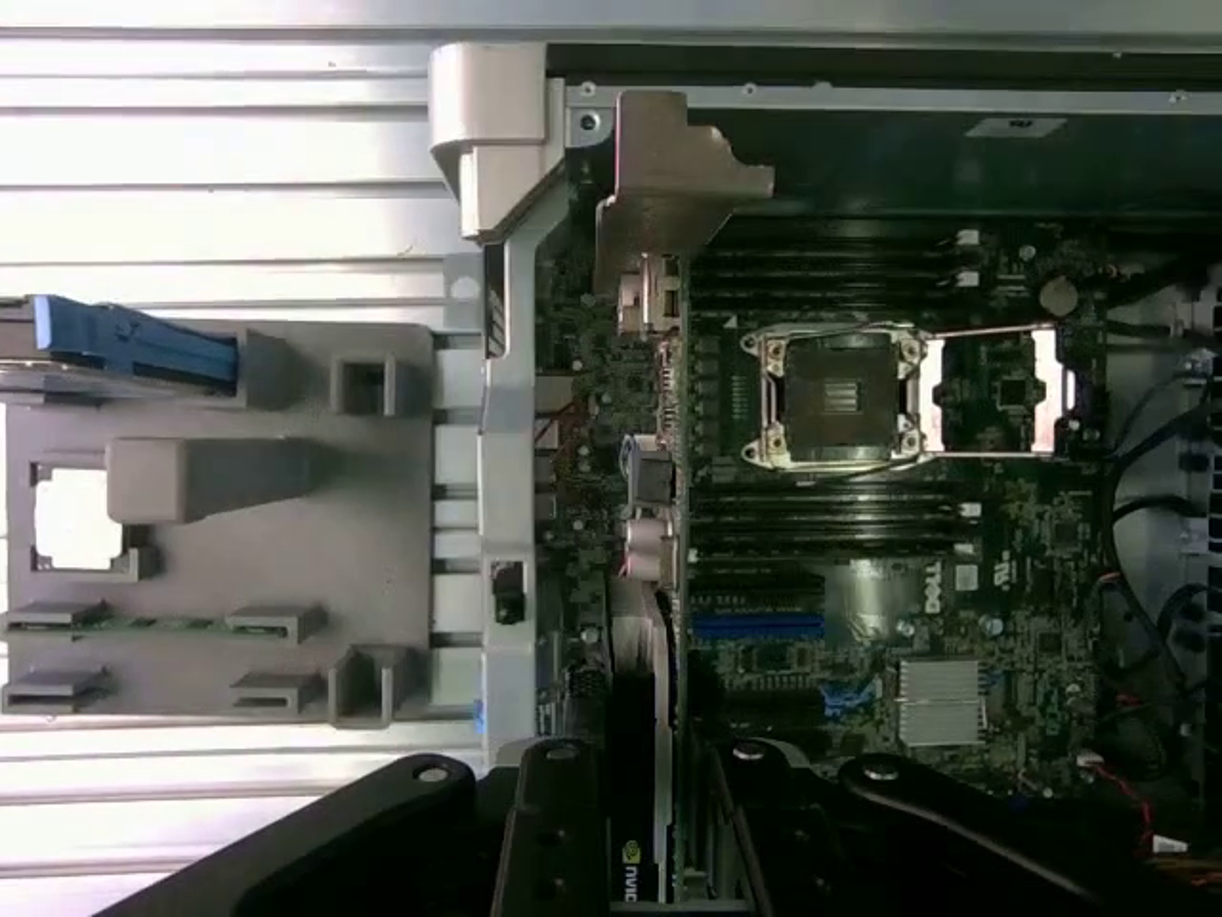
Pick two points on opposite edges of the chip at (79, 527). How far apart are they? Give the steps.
True size ≈ 5.1 cm
Opposite edges: (79, 469), (79, 570)
Size in the image = 570 - 469 = 101 px
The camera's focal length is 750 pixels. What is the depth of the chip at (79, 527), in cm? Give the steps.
Distance from the camera = focal length × true size / size in the image = 750 × 5.1 / 101 = 37.9 cm
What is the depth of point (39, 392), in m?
0.34
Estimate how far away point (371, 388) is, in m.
0.37
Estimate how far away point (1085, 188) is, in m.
0.34
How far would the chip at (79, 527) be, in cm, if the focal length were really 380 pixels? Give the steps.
Distance from the camera = focal length × true size / size in the image = 380 × 5.1 / 101 = 19.2 cm
